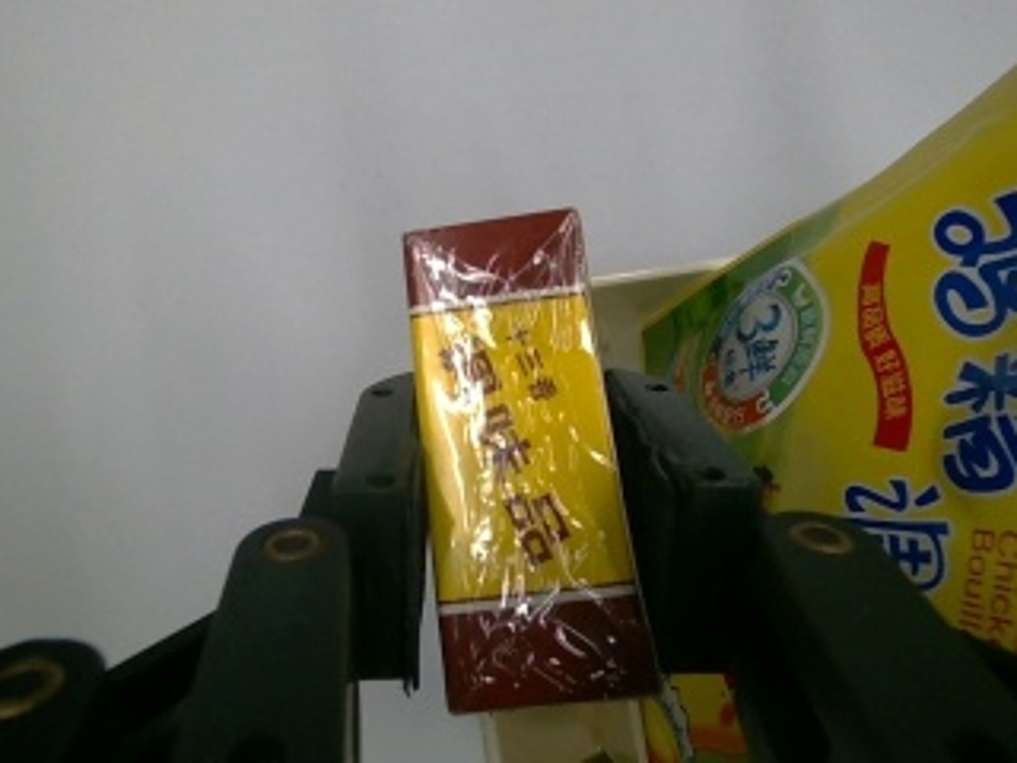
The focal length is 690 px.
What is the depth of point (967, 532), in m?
0.11
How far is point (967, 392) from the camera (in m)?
0.11
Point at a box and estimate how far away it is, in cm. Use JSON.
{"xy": [513, 462], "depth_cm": 8.8}
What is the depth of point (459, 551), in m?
0.09
